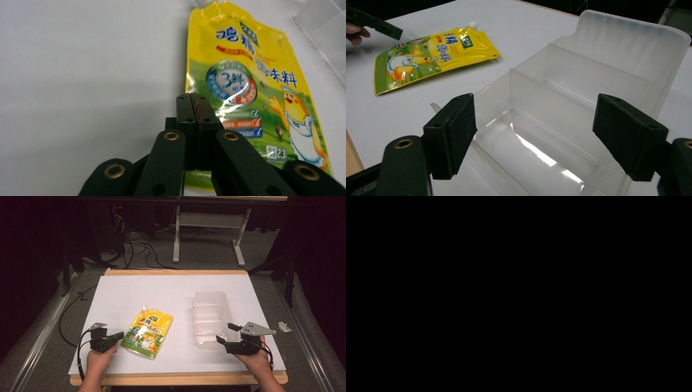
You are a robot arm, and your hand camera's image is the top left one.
Operator: depth check: the pouch seen at 252,81 vs the point at 55,65, which is farther
Robot: the pouch seen at 252,81
Operator: For this photo, is the point at 91,64 or the point at 15,134 closer to the camera?
Robot: the point at 15,134
Operator: Of the two, the point at 156,13 and the point at 66,163, which one is farther back?
Robot: the point at 156,13
Operator: How much is the distance from the point at 156,13 to the pouch seen at 252,81?
Robot: approx. 11.2 cm
Operator: distance from camera to the point at 178,54?
Robot: approx. 16.1 cm
Operator: How far is the point at 91,64 away from the point at 66,163?
Robot: approx. 6.6 cm
